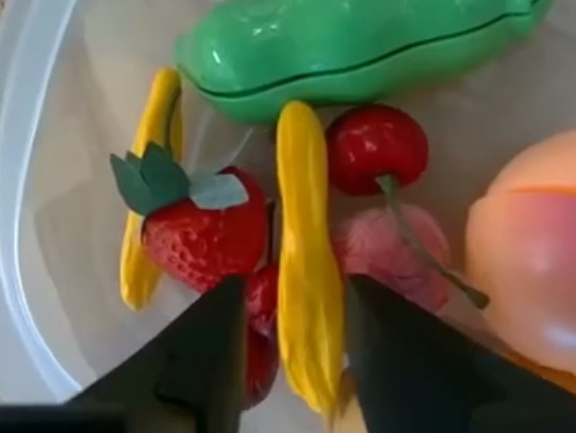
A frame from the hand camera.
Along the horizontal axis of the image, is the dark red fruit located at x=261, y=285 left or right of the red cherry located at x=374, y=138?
left
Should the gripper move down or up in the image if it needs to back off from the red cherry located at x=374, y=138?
down
